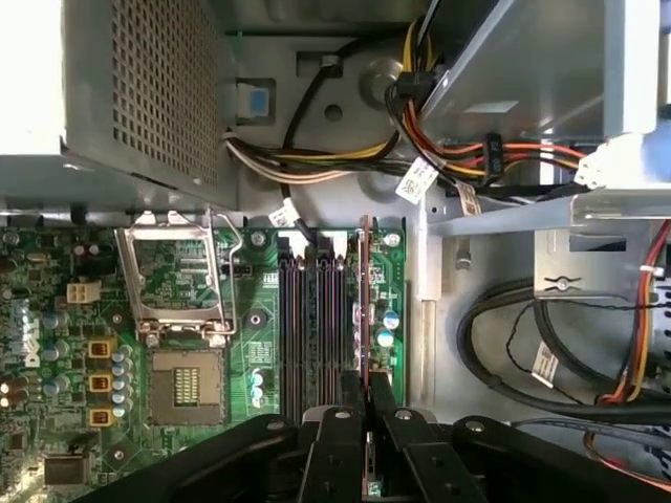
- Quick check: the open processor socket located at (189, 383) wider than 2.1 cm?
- yes
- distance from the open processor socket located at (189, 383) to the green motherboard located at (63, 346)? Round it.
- 7 cm
